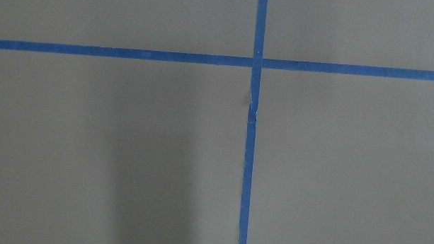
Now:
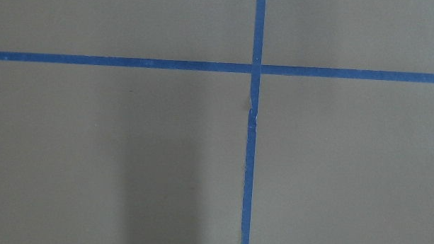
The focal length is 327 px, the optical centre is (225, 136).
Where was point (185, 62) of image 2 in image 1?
[184, 54]
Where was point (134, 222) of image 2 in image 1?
[129, 218]
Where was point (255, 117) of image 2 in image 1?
[255, 112]
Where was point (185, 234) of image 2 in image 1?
[182, 231]
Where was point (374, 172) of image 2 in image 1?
[374, 170]
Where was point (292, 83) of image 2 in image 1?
[294, 78]
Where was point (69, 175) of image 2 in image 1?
[62, 169]
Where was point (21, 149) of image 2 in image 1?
[12, 142]
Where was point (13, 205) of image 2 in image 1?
[3, 199]
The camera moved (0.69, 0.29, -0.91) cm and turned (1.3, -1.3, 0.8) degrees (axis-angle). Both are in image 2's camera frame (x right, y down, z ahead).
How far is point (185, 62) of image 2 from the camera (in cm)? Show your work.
Same point in image 1: (184, 54)
Lens distortion: small
Without the rotation = (184, 54) rotated by (-1.3, 1.3, -0.8) degrees = (191, 63)
Disparity in x = 191 - 185 = 6 px, too small to triangulate
Depth ~ 36.7 cm
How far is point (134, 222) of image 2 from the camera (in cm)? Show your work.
Same point in image 1: (129, 218)
Lens distortion: small
Without the rotation = (129, 218) rotated by (-1.3, 1.3, -0.8) degrees = (138, 227)
Disparity in y = 227 - 222 = 5 px, too small to triangulate
Depth ~ 37.7 cm
